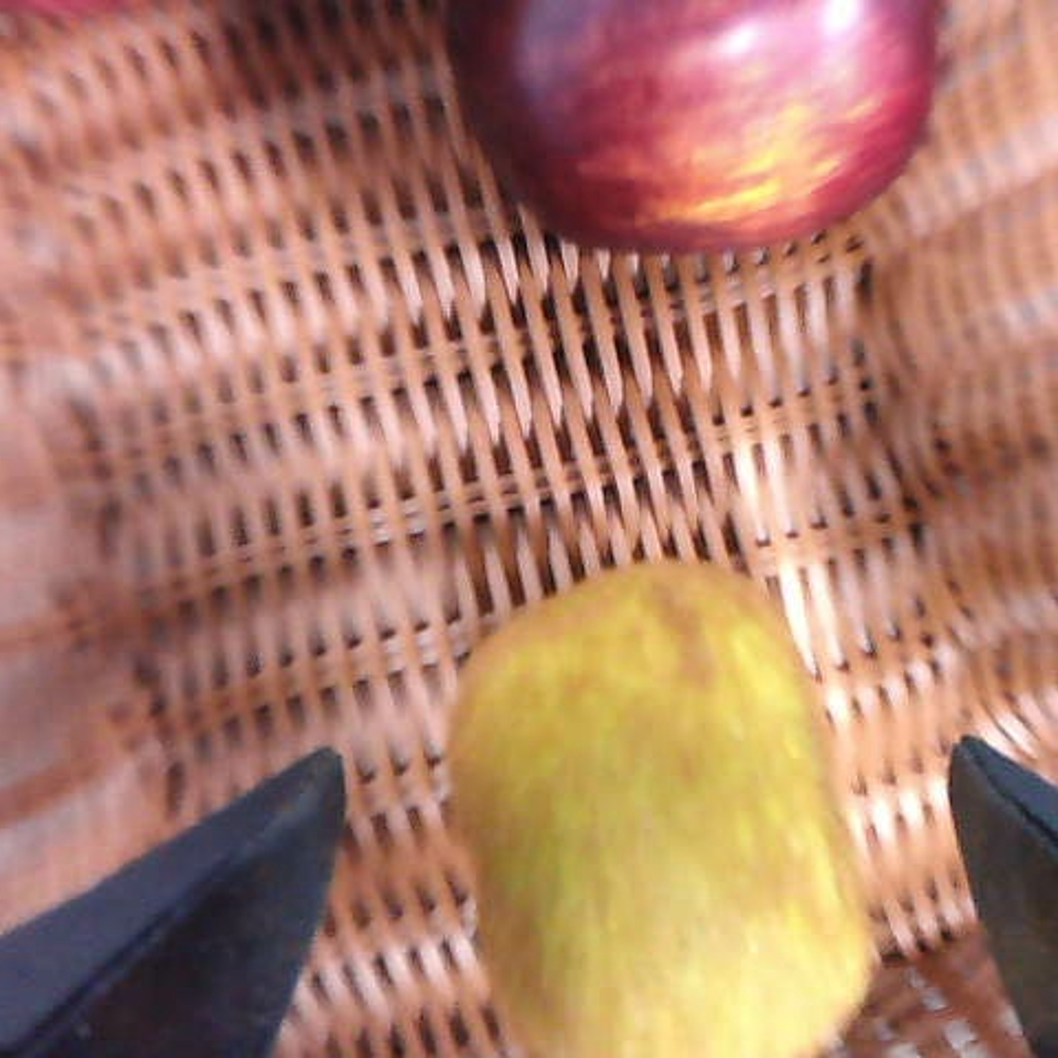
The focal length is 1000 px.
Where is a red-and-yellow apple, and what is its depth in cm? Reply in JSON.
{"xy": [691, 100], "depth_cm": 11.9}
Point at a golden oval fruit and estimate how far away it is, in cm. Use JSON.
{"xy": [657, 818], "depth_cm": 11.7}
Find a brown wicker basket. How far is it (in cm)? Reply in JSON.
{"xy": [263, 397], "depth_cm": 16.3}
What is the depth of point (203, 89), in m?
0.16
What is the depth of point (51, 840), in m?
0.14
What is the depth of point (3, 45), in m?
0.15
